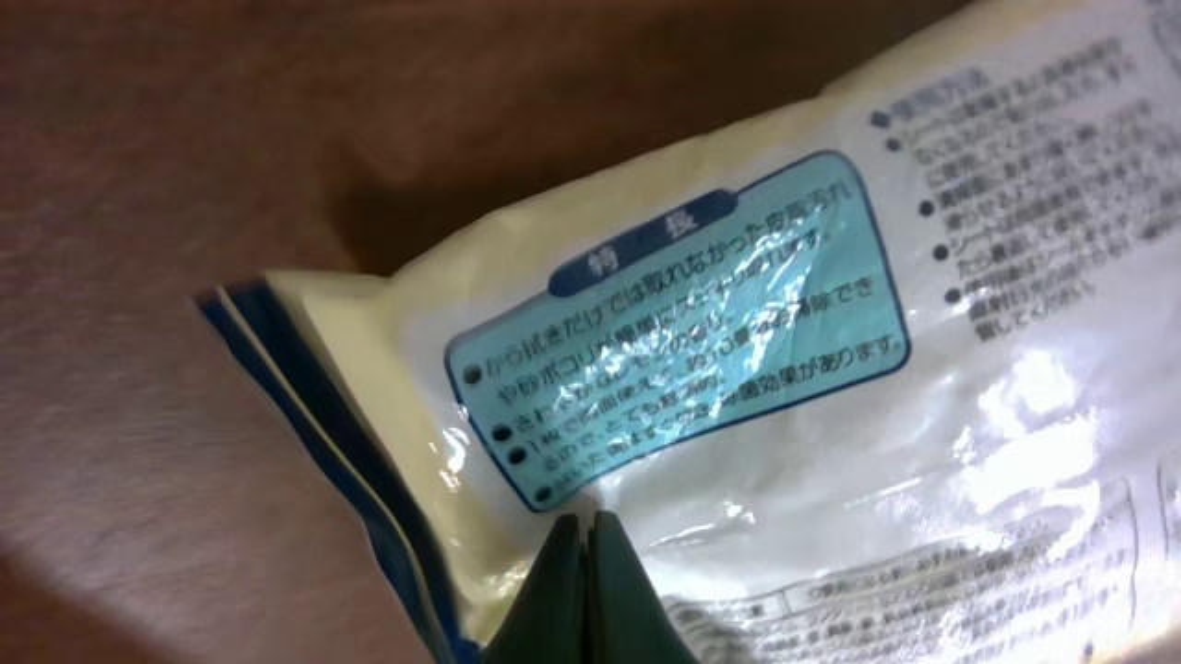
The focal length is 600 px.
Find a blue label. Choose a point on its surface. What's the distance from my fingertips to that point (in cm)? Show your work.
Where the fingertips would meet: at (586, 545), depth: about 9.5 cm
Blue label: at (720, 316), depth: about 8.1 cm
Forward = object depth - fingertip depth = 8.1 - 9.5 = -1.4 cm
Right of the fingertips: about 1.8 cm
Down from the fingertips: about -3.6 cm
Straight-line distance = sqrt(forward^2 + right^2 + down^2) = sqrt((-1.4)^2 + 1.8^2 + (-3.6)^2) = 4.3 cm
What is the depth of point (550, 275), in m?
0.079
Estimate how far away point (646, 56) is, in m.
0.101
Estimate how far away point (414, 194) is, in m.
0.099
